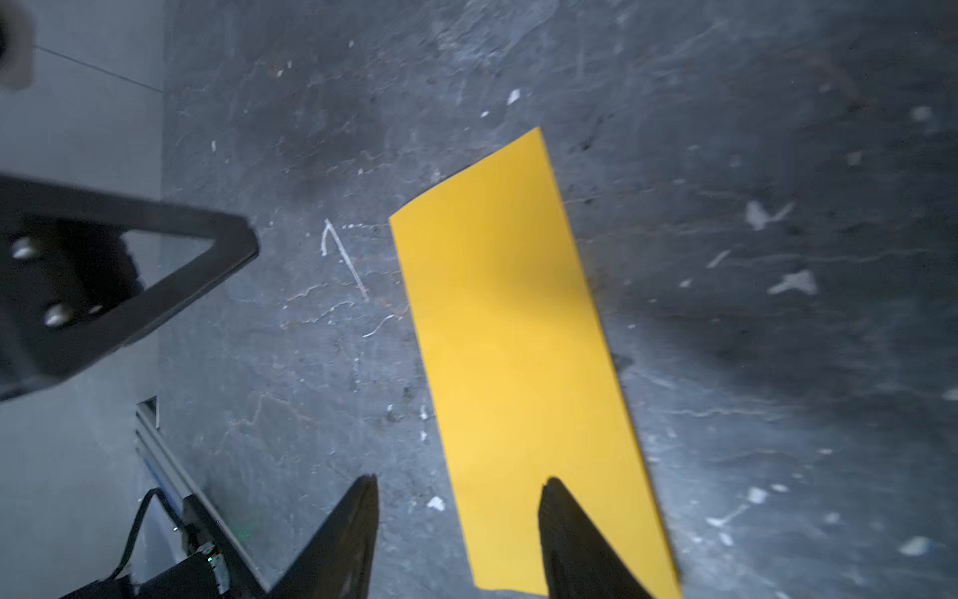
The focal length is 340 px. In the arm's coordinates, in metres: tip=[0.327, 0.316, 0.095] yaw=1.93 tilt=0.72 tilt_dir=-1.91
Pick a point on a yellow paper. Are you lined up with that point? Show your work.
Yellow paper: at (527, 398)
Going straight down, the gripper lands at: (549, 407)
Error right in the picture ~ -0.012 m
Error up in the picture ~ 0.002 m
Picture right, in the arm's axes = (cos(yaw), sin(yaw)) = (cos(1.93), sin(1.93)) = (-0.352, 0.936)
Picture up, in the arm's axes = (-sin(yaw), cos(yaw)) = (-0.936, -0.352)
Move = error right * picture right + error up * picture up = -0.012 * (-0.352, 0.936) + 0.002 * (-0.936, -0.352) = (0.002, -0.012) m
Target = tip + move = (0.327, 0.316) + (0.002, -0.012) = (0.329, 0.304) m
Length of the move = sqrt(0.002**2 + (-0.012)**2) = 0.012 m
Lined up (within 0.02 m)? 0.012 < 0.02, so yes
